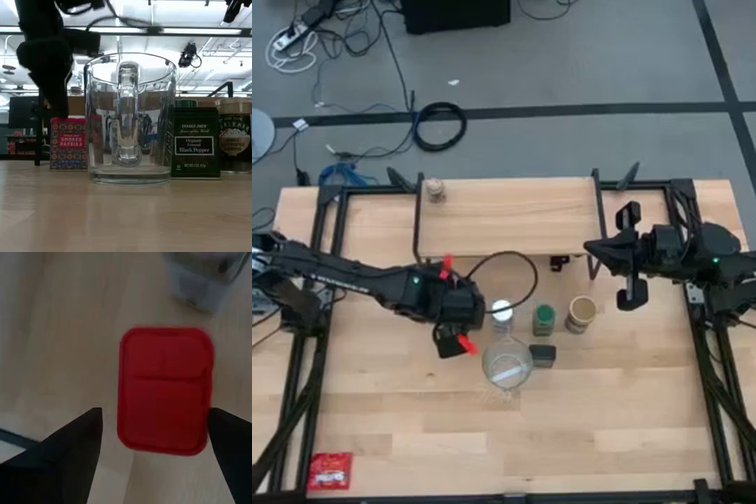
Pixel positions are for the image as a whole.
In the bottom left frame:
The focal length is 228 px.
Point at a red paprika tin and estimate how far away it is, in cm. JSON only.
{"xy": [165, 389], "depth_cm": 11.3}
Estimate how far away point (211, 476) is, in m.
0.19
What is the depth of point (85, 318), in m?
0.21
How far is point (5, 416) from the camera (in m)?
0.23
